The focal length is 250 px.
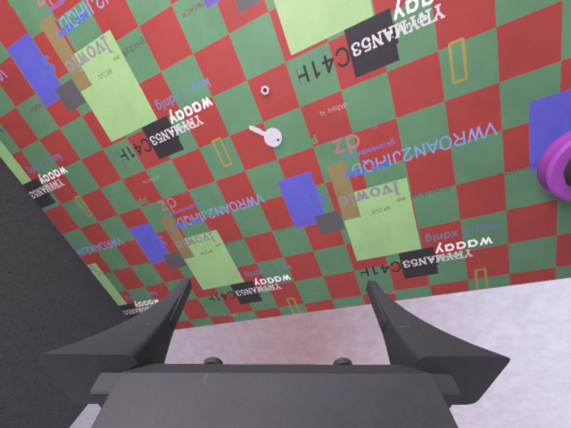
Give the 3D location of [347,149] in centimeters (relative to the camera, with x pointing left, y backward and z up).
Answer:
(-8.6, -35.0, 9.0)

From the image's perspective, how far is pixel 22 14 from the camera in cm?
35.3

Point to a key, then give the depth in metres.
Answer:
(269, 135), 0.359 metres

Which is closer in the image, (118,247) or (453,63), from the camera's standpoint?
(453,63)

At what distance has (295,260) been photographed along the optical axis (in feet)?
1.476

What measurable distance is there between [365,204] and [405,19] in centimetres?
22.5

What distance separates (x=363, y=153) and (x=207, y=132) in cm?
22.9

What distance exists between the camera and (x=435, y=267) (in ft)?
1.325

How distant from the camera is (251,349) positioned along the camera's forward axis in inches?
71.50

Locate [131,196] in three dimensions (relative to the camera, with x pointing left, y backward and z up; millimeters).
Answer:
(277, -456, 31)

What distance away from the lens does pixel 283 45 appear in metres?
0.311

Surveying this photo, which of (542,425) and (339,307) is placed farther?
(542,425)

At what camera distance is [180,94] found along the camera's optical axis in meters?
0.361

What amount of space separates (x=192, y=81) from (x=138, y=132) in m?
0.126

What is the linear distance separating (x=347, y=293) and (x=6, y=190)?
66.7 centimetres

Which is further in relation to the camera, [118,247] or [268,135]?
[118,247]

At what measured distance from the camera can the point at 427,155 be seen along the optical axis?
335 mm

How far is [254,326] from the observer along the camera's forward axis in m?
1.700
